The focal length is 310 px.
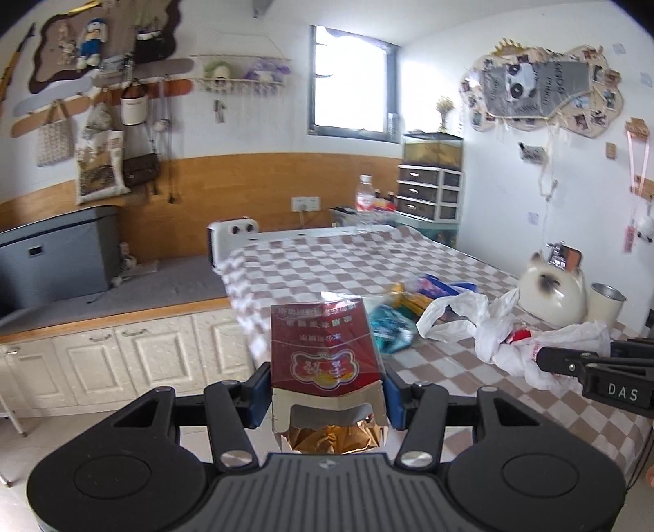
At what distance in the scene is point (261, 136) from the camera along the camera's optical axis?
4.866 feet

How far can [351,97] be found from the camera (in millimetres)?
1662

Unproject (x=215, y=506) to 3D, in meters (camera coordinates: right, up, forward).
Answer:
(-0.020, -0.038, 0.044)

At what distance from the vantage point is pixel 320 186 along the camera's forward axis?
1.728m

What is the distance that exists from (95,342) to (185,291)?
18.41 inches

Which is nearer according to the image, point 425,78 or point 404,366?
point 404,366

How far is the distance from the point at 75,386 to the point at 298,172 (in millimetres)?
1632

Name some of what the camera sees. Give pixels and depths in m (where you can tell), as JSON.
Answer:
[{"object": "grey storage box", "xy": [57, 254]}, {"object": "red cigarette box", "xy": [322, 343], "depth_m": 0.141}]

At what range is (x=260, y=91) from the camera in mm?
1363

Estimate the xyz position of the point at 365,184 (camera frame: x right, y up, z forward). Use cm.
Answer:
(13.0, 37.9, 95.8)

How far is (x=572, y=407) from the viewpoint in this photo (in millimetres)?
276

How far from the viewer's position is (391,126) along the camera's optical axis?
180.5 centimetres

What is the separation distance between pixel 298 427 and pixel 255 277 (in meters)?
0.586

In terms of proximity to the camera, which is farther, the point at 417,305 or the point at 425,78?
the point at 425,78

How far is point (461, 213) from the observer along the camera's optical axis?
1519mm

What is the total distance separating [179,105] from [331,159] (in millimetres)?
943

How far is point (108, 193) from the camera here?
1171mm

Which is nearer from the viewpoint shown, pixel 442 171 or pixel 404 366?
pixel 404 366
